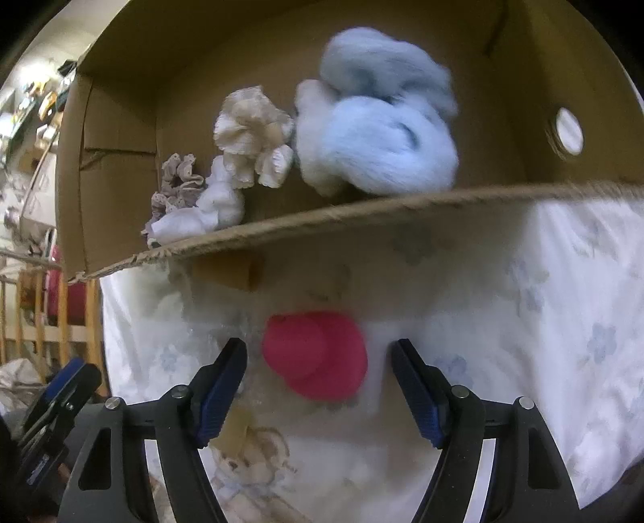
I'm wondering how far the cream scrunchie at column 252, row 131 is from the cardboard box at column 322, row 220. (in m) Digits only. -> 0.084
Which is nearest the camera out of the cream scrunchie at column 252, row 131 and the cardboard box at column 322, row 220? -> cardboard box
Please tell me the depth of the surface at column 367, row 291 as seen from the camera. (in m) Digits only. -> 0.125
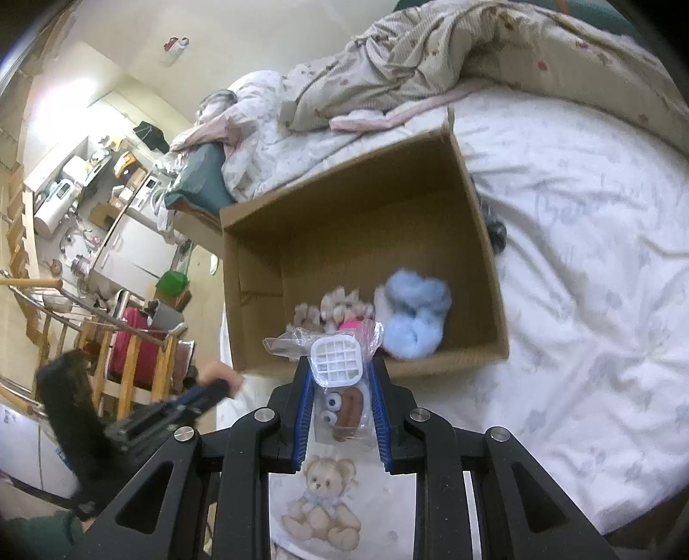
I'm wondering how far the open cardboard box at column 387, row 237 is from the light blue fluffy toy at column 416, row 319. (in m) Digits only. -> 0.115
Which is nearest the camera out of the surface at column 366, row 185 and the open cardboard box at column 387, row 237? -> surface at column 366, row 185
Please tell me the depth of the surface at column 271, row 247 as seen from the camera. (in m) Digits only. -> 0.380
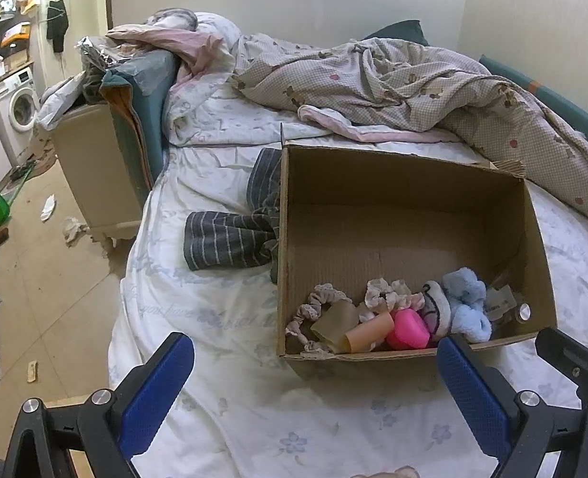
I'm wondering how far the surface at column 209, row 177 is from the open cardboard box at column 521, row 250. (in m) Digits only. -> 0.505
Which is nearest the camera out of the dark striped garment at column 235, row 229 and the beige nightstand at column 95, row 172? -> dark striped garment
Please tell me the depth of the orange roll at column 368, row 330 as seen from the camera. (in m) Digits only. -> 0.252
